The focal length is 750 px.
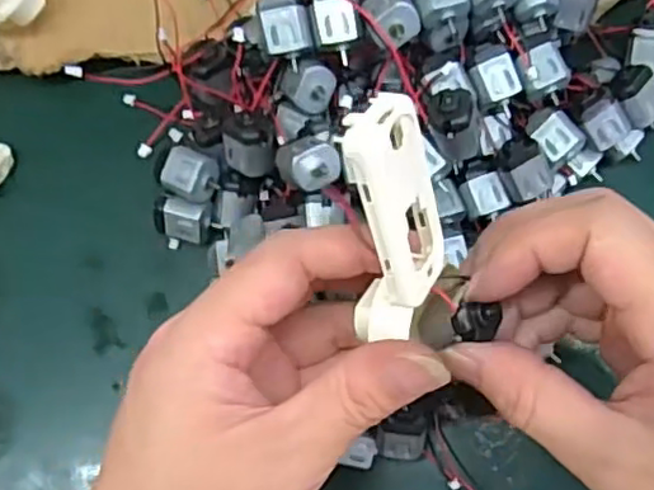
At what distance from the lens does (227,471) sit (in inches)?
8.41

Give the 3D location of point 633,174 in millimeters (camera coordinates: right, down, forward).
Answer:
(141, -33, 333)

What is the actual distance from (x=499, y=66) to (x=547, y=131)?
0.034 meters

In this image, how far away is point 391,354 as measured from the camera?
209mm

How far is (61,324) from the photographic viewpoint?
1.183 ft

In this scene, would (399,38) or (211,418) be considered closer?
(211,418)

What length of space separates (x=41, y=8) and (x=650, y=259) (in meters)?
0.291

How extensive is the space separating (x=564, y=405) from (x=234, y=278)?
0.103m

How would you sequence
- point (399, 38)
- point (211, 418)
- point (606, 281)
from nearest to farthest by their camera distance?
point (606, 281)
point (211, 418)
point (399, 38)

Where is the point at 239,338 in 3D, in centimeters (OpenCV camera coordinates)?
(-2.5, 2.8, 22.4)

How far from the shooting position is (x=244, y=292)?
227mm

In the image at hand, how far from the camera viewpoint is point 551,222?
7.82 inches

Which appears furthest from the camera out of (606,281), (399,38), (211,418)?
(399,38)

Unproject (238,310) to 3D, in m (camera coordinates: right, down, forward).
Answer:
(-0.025, 0.020, 0.226)

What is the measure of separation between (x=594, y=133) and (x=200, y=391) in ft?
0.634

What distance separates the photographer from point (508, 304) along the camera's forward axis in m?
0.233

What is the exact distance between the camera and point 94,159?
37.2cm

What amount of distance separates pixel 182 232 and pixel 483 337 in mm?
165

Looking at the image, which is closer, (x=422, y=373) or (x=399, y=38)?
(x=422, y=373)

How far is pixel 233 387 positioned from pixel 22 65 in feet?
0.709

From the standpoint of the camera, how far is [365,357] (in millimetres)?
213

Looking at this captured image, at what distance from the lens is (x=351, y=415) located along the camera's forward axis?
21.4 cm
